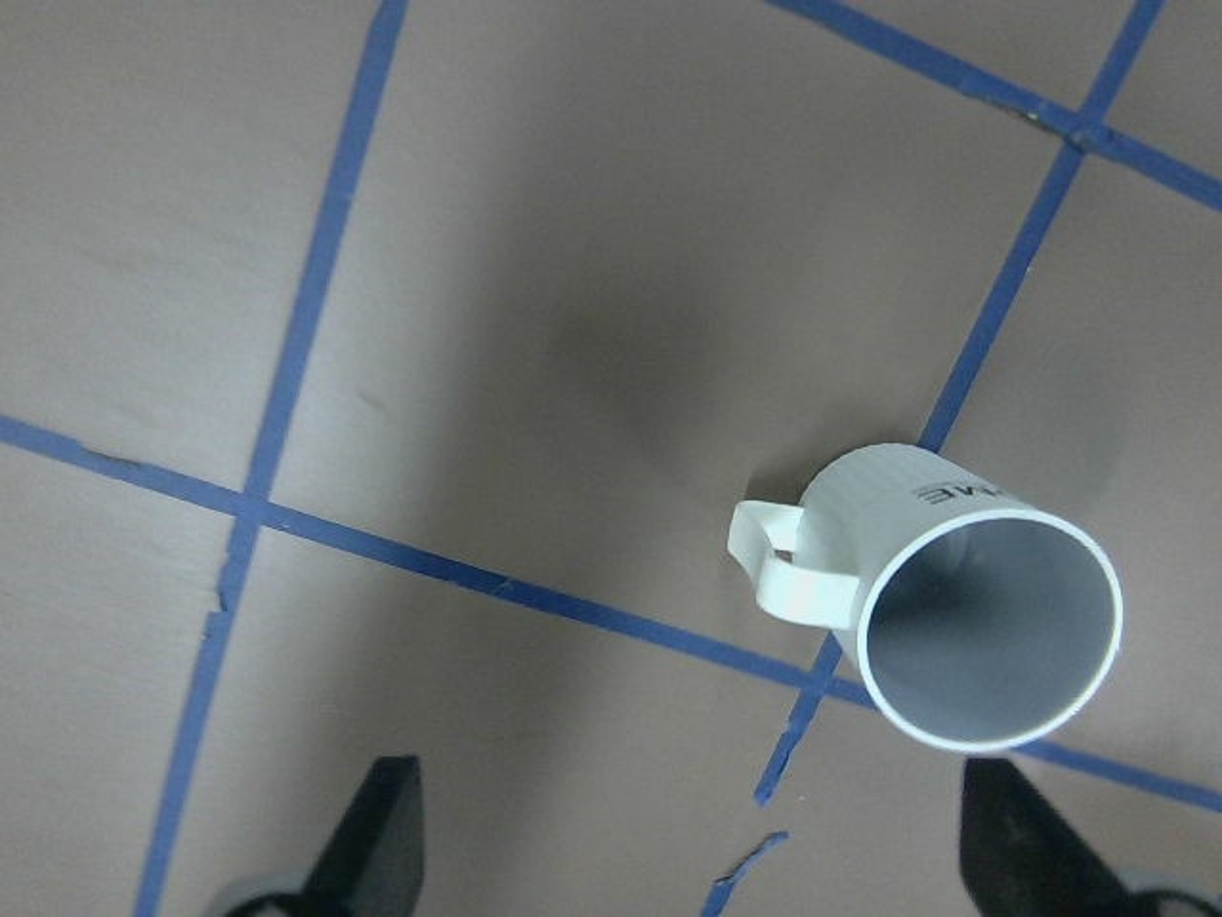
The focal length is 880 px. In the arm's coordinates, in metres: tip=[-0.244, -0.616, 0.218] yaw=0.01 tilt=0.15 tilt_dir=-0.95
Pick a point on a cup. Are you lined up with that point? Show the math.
Cup: pixel (974, 606)
Where the gripper would land: (599, 478)
Offset right in the picture: about 0.149 m
Offset up in the picture: about -0.047 m
Picture right, in the arm's axes = (cos(yaw), sin(yaw)) = (cos(0.01), sin(0.01)) = (1.000, 0.010)
Picture up, in the arm's axes = (-sin(yaw), cos(yaw)) = (-0.010, 1.000)
Move = offset right * picture right + offset up * picture up = 0.149 * (1.000, 0.010) + (-0.047) * (-0.010, 1.000) = (0.149, -0.046) m
Target = tip + move = (-0.244, -0.616) + (0.149, -0.046) = (-0.095, -0.662) m
Length of the move = sqrt(0.149^2 + (-0.046)^2) = 0.156 m
Lined up (within 0.02 m)? 0.156 >= 0.02, so no
